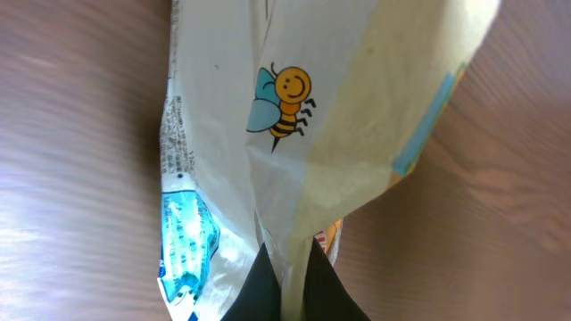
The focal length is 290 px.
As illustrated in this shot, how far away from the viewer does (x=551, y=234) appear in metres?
0.436

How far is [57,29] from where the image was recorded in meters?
0.100

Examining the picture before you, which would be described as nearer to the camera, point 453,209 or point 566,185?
point 453,209

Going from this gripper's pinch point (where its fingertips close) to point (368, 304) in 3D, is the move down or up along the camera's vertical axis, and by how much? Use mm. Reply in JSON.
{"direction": "down", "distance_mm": 80}

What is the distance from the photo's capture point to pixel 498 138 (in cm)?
28.6

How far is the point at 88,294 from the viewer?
0.122 metres

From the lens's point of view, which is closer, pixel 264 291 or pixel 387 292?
pixel 264 291

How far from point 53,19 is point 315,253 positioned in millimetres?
116

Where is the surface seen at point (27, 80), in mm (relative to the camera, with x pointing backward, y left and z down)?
(-98, 88, -27)

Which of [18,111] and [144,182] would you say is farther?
[144,182]

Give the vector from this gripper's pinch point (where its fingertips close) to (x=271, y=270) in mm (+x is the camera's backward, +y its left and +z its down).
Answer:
(23, 3, -7)

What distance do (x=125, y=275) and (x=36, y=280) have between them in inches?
1.22

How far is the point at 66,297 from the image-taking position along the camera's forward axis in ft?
0.386

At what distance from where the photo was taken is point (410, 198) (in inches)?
8.96

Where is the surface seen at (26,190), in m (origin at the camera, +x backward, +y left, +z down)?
(-0.104, 0.093, 0.011)

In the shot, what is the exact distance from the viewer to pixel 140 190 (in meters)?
0.124

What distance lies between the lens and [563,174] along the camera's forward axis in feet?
1.347

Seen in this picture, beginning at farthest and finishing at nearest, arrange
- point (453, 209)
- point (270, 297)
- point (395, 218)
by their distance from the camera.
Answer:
point (453, 209)
point (395, 218)
point (270, 297)

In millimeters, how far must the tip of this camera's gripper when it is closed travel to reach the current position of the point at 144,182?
71

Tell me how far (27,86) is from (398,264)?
0.256 metres

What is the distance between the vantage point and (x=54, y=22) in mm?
99

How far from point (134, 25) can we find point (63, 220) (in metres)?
0.081

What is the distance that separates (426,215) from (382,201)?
0.063m

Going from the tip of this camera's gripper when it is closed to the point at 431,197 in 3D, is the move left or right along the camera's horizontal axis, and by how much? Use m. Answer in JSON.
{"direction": "right", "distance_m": 0.126}

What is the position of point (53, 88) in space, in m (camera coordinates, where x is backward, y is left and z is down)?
(-0.102, 0.082, -0.025)

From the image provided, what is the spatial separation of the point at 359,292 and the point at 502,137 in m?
0.218

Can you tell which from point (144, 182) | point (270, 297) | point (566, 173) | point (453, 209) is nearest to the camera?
point (270, 297)
